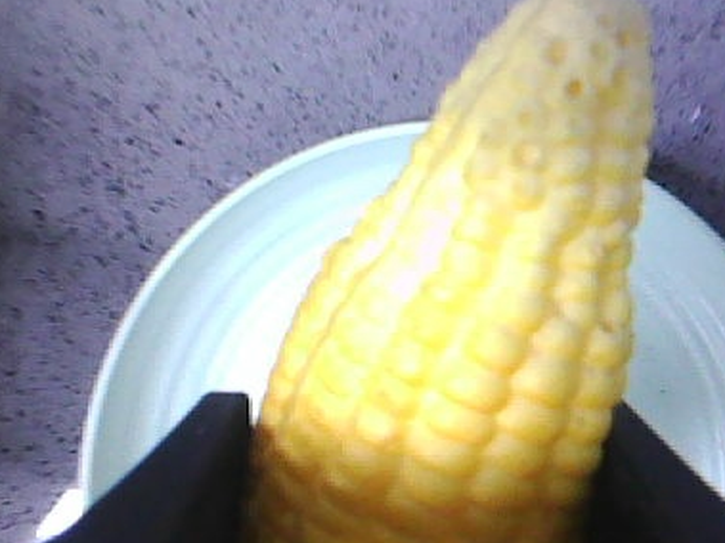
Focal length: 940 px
which of the spot at pixel (494, 404) and the green plate @ (722, 369) does the camera see from farther away
1. the spot at pixel (494, 404) 2. the green plate @ (722, 369)
2
Distance of the spot at pixel (335, 0) from the lens?
1. 18.7 in 2. 48.2 in 3. 30.1 in 4. 11.7 in
4
Which of the two, the spot at pixel (395, 488) or the spot at pixel (4, 433), is further from the camera?
1. the spot at pixel (395, 488) 2. the spot at pixel (4, 433)
2
Report the depth value at the spot at pixel (465, 136).
1. 3.8 in 2. 1.8 in
1
What's the distance to the spot at pixel (590, 21) from the camera position?
1. 6.0 in 2. 10.1 in 3. 2.1 in 4. 3.6 in
4
